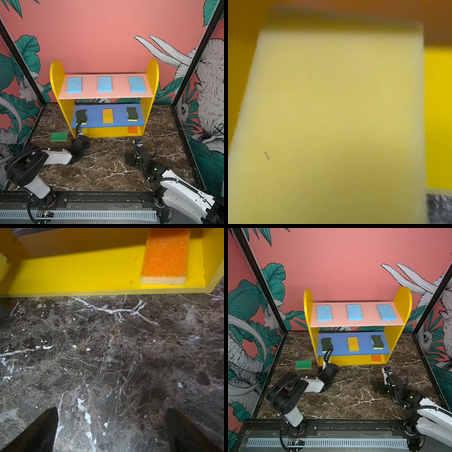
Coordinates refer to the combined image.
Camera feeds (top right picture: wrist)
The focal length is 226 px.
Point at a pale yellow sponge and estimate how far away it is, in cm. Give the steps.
Location: (324, 143)
Edge pixels: (231, 143), (424, 167)
Apparent size = √((424 − 231)² + (167 − 143)²) = 194 px
Physical size ≈ 6.8 cm
Distance = focal length × physical size ÷ apparent size = 226 × 6.8 ÷ 194 = 7.9 cm
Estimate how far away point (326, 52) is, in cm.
9.2
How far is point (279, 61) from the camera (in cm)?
9.1
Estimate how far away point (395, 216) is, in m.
0.07
